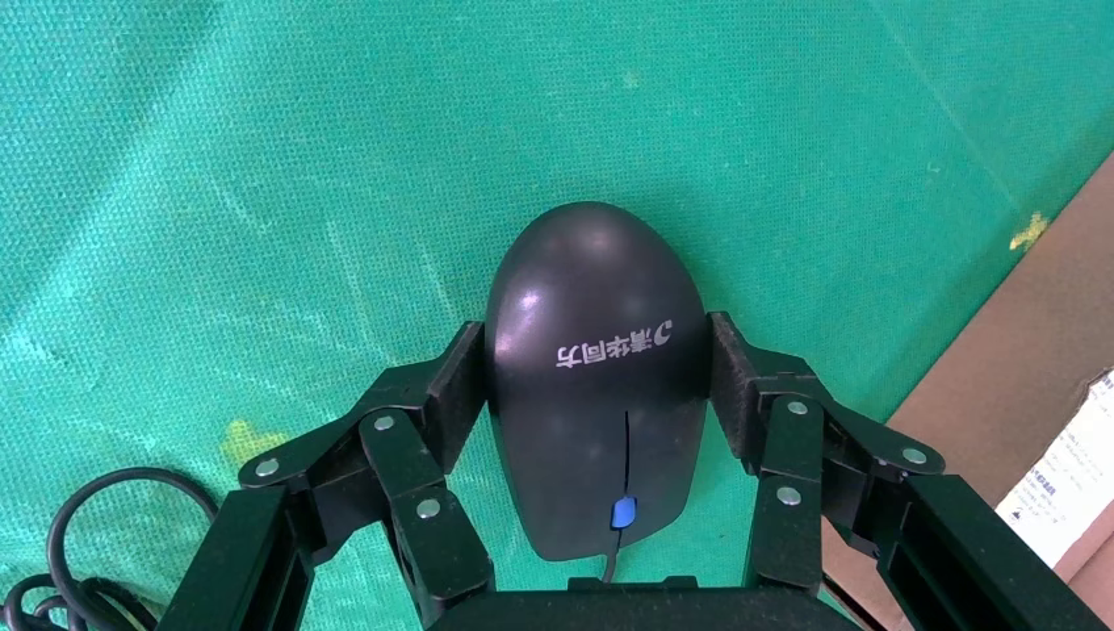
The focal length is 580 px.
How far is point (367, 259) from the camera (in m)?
0.138
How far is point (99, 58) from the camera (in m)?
0.111
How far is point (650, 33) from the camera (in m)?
0.143
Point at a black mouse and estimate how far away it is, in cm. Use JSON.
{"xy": [591, 393], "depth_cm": 13.4}
